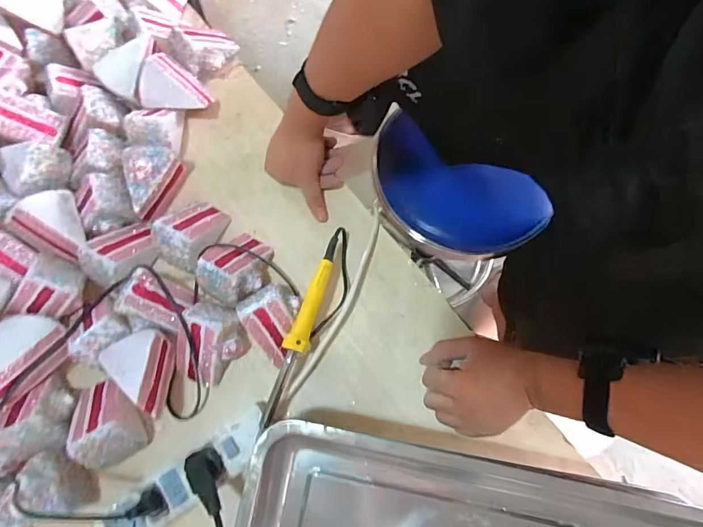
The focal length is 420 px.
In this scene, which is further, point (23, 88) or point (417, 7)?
point (23, 88)

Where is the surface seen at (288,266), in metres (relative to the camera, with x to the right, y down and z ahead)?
(-0.080, 0.004, 0.535)

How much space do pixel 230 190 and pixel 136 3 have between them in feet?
1.051

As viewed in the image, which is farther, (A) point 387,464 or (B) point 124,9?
(B) point 124,9

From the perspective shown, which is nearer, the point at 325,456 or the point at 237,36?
the point at 325,456

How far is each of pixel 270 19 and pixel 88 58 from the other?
3.882 ft

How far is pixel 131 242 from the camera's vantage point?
510 mm

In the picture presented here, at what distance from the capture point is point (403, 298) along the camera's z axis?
1.709ft

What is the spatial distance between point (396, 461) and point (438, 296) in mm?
197

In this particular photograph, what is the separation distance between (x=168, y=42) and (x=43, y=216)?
0.290 meters

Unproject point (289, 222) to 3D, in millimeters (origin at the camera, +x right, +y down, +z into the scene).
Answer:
(-83, -55, 563)

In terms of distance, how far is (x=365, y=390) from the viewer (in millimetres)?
489

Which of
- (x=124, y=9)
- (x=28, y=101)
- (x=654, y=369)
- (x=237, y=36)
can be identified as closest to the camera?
(x=654, y=369)

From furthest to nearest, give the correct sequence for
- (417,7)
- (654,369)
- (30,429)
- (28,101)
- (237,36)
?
1. (237,36)
2. (28,101)
3. (30,429)
4. (654,369)
5. (417,7)

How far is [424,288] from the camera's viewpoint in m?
0.529

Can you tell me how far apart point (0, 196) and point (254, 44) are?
124.9 centimetres

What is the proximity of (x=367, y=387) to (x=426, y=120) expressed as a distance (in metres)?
0.371

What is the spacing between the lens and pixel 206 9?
4.891 ft

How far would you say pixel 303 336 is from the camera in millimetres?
459

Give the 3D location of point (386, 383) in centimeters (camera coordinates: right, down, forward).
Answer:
(4.0, 13.9, 49.1)

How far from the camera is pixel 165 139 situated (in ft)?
1.779

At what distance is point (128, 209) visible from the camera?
1.728 ft

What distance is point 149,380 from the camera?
445 millimetres
